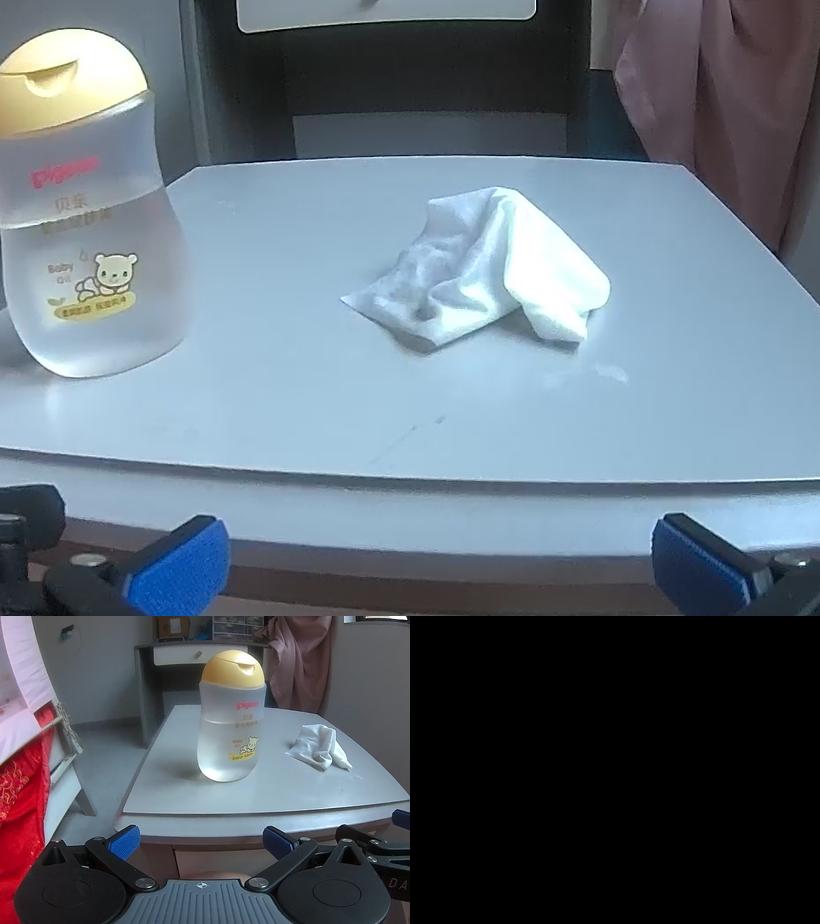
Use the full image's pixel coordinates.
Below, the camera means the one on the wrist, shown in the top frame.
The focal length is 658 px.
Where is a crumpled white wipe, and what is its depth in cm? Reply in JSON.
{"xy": [484, 268], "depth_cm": 25.0}
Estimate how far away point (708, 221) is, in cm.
39.8
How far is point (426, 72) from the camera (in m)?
1.600
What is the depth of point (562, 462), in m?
0.189
